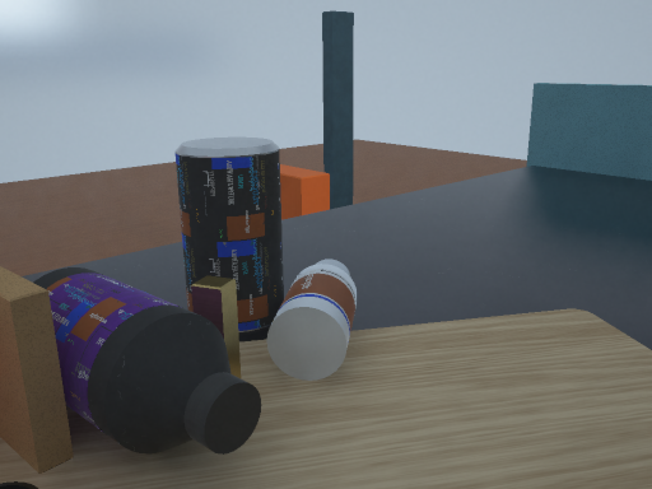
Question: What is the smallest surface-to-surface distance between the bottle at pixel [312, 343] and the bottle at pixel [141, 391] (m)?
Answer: 0.039 m

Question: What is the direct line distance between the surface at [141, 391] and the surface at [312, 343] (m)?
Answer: 0.109 m

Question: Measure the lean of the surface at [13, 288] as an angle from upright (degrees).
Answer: 90 deg

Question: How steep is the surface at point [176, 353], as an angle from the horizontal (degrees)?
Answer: 37 deg

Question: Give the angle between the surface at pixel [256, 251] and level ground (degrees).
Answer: 90 deg

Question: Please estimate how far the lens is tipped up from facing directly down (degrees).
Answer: 73 deg

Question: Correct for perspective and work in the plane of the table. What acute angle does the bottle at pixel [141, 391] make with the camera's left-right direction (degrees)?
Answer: 41 deg

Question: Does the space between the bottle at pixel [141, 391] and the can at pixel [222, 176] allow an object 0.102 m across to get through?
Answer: no

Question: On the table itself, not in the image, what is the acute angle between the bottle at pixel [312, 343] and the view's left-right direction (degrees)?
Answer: 83 deg

